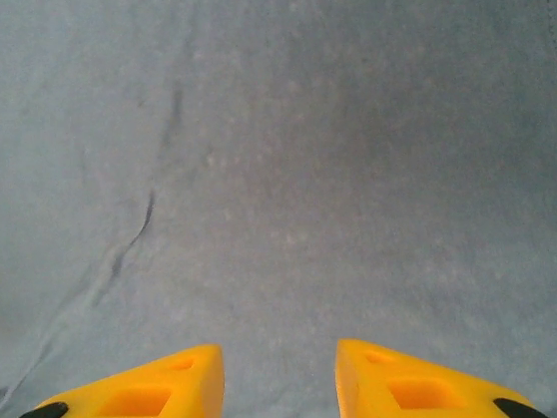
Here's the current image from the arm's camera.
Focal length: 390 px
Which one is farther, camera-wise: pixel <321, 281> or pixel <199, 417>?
That's pixel <321, 281>.
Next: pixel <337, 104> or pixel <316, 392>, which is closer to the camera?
Going with pixel <337, 104>.
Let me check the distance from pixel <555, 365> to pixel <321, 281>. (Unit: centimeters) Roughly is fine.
Looks like 9 cm.
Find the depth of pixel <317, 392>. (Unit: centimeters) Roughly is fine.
17 cm from the camera.
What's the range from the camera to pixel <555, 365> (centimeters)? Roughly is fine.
Its depth is about 13 cm.
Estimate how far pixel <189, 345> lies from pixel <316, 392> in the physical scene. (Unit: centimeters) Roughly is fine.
I'd say 7 cm.
